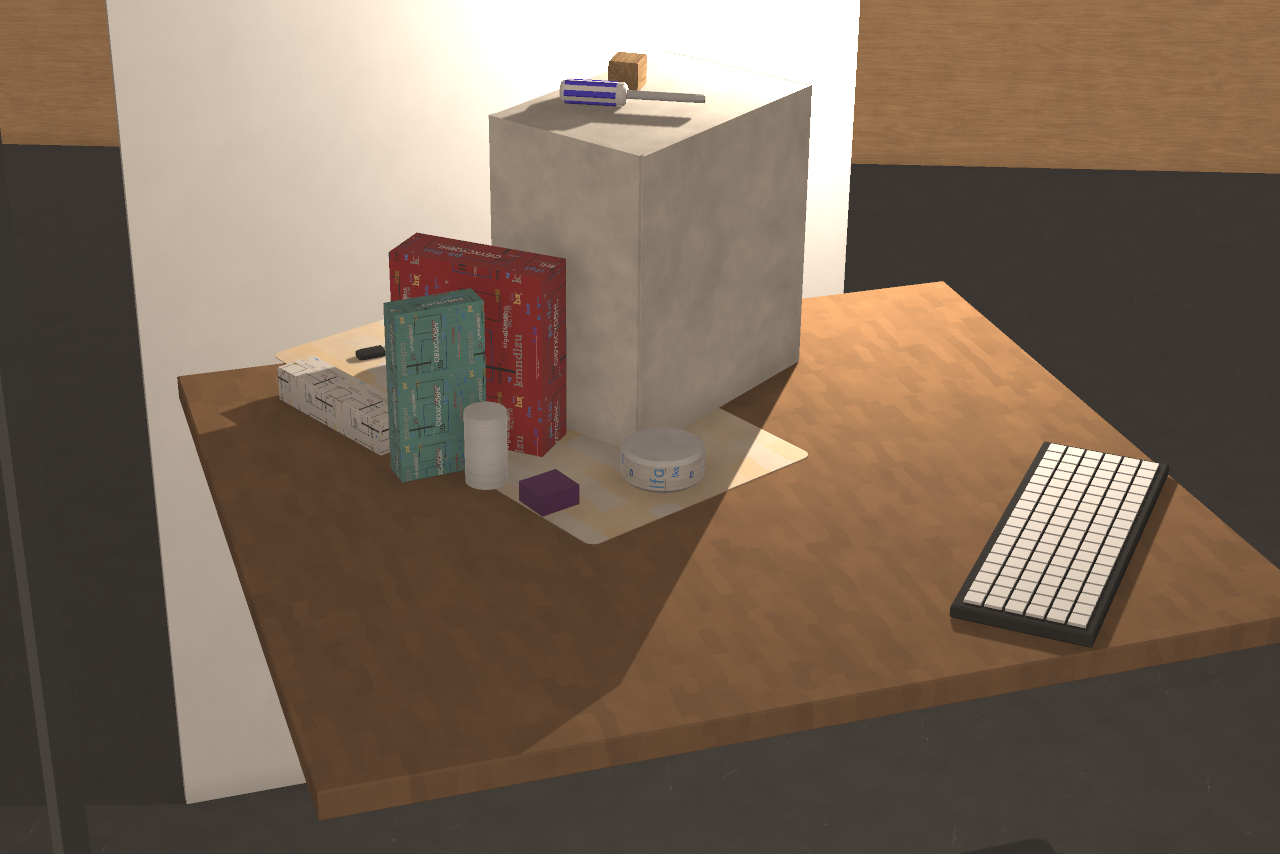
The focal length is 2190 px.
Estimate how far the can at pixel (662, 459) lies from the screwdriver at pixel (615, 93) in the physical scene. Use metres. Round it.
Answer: Roughly 0.4 meters.
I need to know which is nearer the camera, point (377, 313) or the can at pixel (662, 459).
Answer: The can at pixel (662, 459).
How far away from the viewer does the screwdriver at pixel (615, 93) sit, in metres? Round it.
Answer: Roughly 2.2 meters.
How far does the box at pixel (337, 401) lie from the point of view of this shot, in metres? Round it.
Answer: Roughly 2.3 meters.
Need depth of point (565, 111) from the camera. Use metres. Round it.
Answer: Roughly 2.2 meters.
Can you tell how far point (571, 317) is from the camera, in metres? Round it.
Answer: Roughly 2.3 meters.
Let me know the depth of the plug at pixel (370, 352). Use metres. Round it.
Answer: Roughly 2.5 meters.
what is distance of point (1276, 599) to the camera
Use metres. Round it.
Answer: Roughly 2.0 meters.
